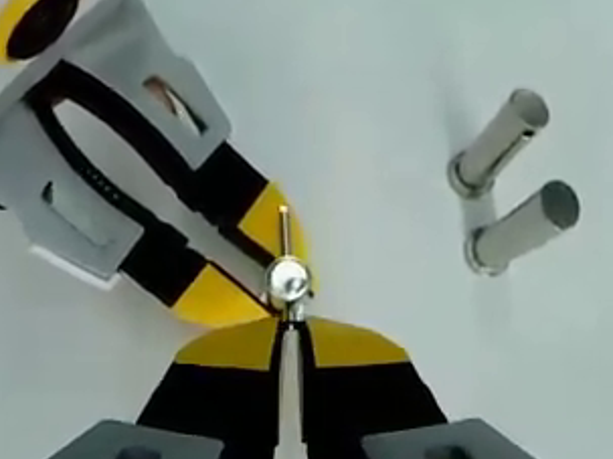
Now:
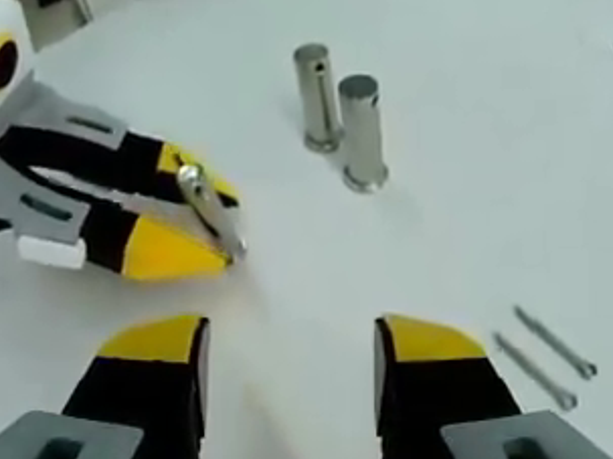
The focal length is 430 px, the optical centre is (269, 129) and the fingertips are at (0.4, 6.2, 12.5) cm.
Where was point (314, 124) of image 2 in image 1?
[475, 162]
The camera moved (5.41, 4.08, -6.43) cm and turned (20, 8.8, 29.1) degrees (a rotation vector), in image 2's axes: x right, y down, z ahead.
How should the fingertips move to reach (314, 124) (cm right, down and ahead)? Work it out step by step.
In image 1: (475, 162)
Lens distortion: too large to triangulate
Depth ≈ 25.1 cm
Right of the camera = (x - centre x) * depth / focal length = (314 - 269) * 25.1 / 430 = 2.6 cm
Down from the camera = (y - centre y) * depth / focal length = (124 - 129) * 25.1 / 430 = -0.3 cm
Offset = (right, down, depth) - fingertips = (2.6, -0.3, 25.1) - (0.4, 6.2, 12.5) = (2.2, -6.5, 12.6) cm
Would the fingertips close on that exact spot? no
